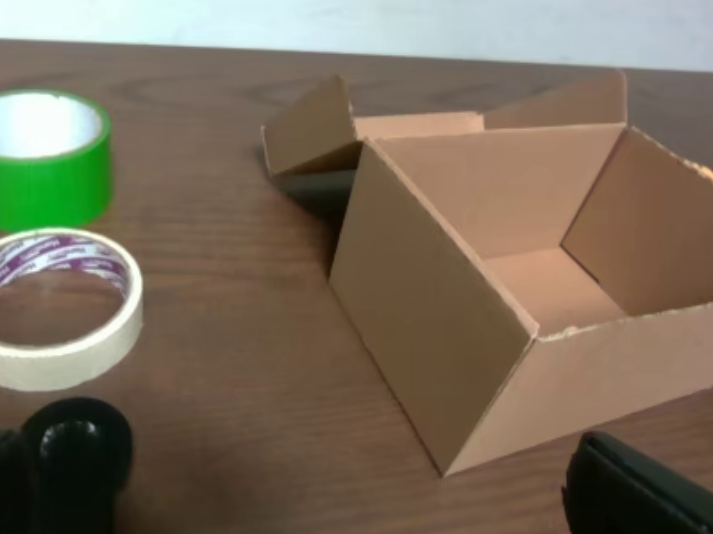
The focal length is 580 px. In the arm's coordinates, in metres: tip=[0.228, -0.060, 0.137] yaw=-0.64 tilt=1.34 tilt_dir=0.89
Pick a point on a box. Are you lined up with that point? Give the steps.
Box: pixel (461, 322)
Spot straight below the gripper: below the image
Gap right in the image ≈ 0.081 m
Gap up in the image ≈ 0.113 m
Image right, in the arm's axes = (cos(yaw), sin(yaw)) = (cos(-0.64), sin(-0.64)) = (0.802, -0.597)
Image up, in the arm's axes = (-sin(yaw), cos(yaw)) = (0.597, 0.802)
Move = gap right × image right + gap up × image up = 0.081 × (0.802, -0.597) + 0.113 × (0.597, 0.802) = (0.132, 0.042) m
Target = tip + move = (0.228, -0.060) + (0.132, 0.042) = (0.360, -0.018) m
Length of the move = √(0.132² + 0.042²) = 0.139 m
Lined up (within 0.02 m)? 0.139 ≥ 0.02, so no
